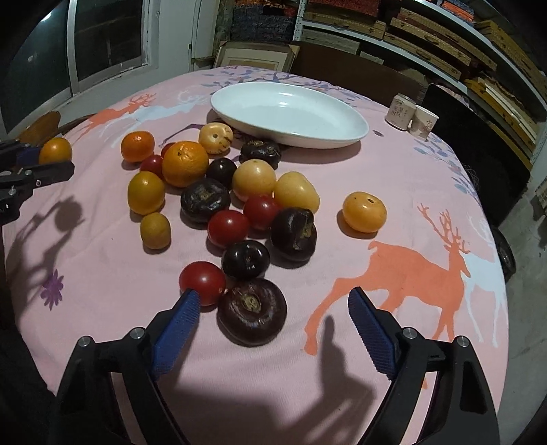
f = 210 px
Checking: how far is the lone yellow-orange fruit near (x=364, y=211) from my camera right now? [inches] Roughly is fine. 7 in
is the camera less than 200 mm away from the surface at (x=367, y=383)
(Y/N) Y
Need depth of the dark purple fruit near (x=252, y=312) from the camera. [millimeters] 117 mm
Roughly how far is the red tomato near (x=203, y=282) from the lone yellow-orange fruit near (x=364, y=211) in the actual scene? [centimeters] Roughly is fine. 14 cm
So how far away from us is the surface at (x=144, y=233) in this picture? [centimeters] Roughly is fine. 14 cm
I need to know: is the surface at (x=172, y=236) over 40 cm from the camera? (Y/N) N
